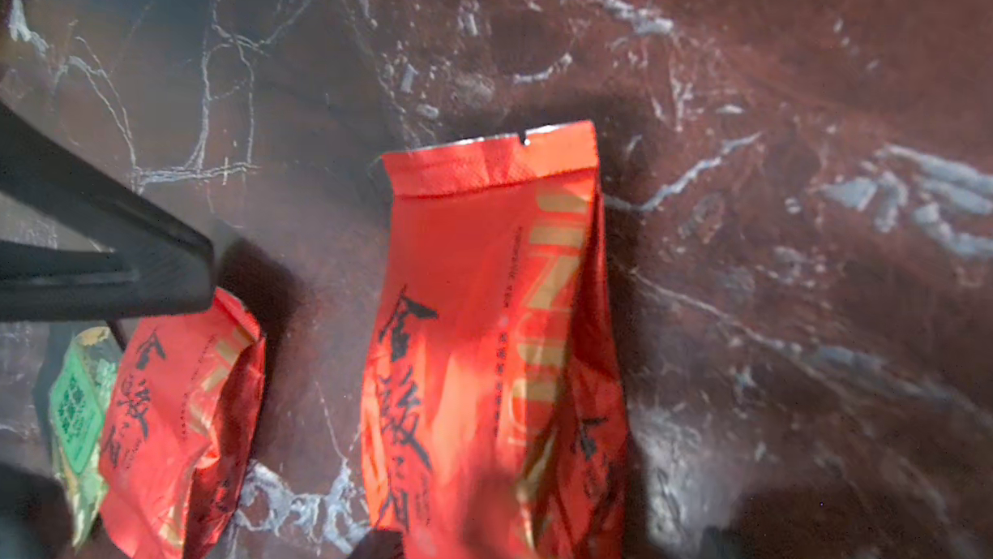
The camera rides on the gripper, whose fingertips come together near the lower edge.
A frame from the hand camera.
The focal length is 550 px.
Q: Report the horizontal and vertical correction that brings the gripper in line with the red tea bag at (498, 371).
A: left by 0.010 m, up by 0.024 m
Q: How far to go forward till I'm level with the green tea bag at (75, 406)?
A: approximately 0.117 m
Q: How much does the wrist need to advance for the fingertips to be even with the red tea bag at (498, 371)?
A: approximately 0.017 m
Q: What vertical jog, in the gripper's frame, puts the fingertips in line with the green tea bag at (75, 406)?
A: down by 0.075 m
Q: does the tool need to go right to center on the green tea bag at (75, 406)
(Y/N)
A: N
